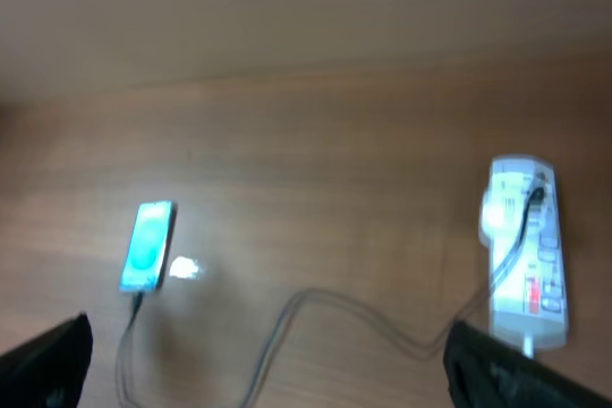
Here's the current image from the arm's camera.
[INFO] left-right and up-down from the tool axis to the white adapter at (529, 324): 26 centimetres right / 20 centimetres down
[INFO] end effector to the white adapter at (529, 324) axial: 22 centimetres
